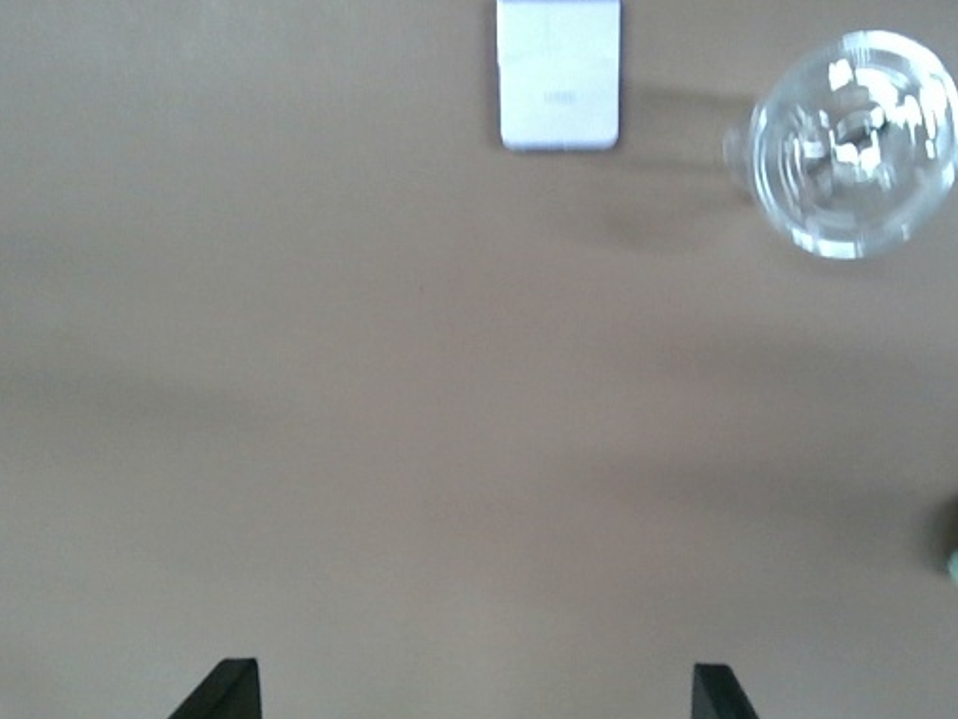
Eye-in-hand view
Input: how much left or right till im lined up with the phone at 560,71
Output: right: 31 millimeters
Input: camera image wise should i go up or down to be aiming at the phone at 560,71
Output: up
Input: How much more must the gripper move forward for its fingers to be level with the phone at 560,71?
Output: 319 millimeters
